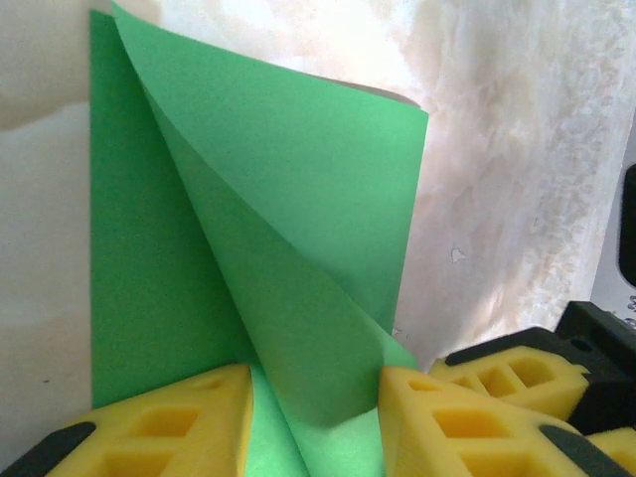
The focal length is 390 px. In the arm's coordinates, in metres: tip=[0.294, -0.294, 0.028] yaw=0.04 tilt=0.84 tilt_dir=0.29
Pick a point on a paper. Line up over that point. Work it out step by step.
Paper: pixel (299, 164)
Spot straight below the gripper: (314, 384)
Error right in the image ≈ 0.006 m (measured parallel to the ground, though from here the point appears left of the landing spot)
Error up in the image ≈ 0.051 m
Image right, in the arm's axes = (cos(yaw), sin(yaw)) = (cos(0.04), sin(0.04)) = (0.999, 0.040)
Image up, in the arm's axes = (-sin(yaw), cos(yaw)) = (-0.040, 0.999)
Move = error right × image right + error up × image up = 0.006 × (0.999, 0.040) + 0.051 × (-0.040, 0.999) = (0.004, 0.051) m
Target = tip + move = (0.294, -0.294) + (0.004, 0.051) = (0.298, -0.243) m
Distance to move = √(0.004² + 0.051²) = 0.051 m
Lined up to begin with (within 0.02 m)? 0.051 ≥ 0.02, so no
